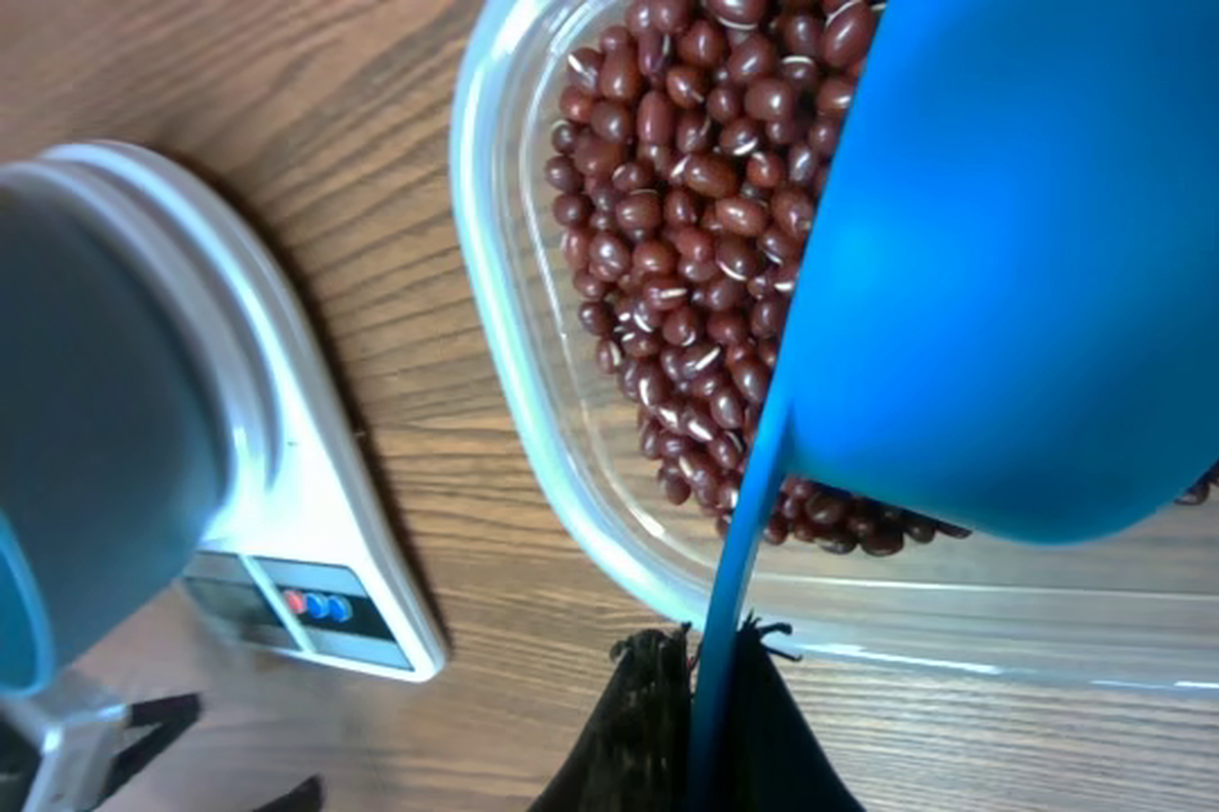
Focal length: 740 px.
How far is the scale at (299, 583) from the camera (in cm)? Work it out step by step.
Physical size ≈ 21.7 cm
Opposite edges: (110, 143), (338, 666)
Size in the image = √((338 - 110)² + (666 - 143)²) = 571 px
Depth = focal length · physical size / size in the image = 740 · 21.7 / 571 = 28.1 cm
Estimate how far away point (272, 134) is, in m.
0.234
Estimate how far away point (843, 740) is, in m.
0.228
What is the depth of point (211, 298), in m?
0.228
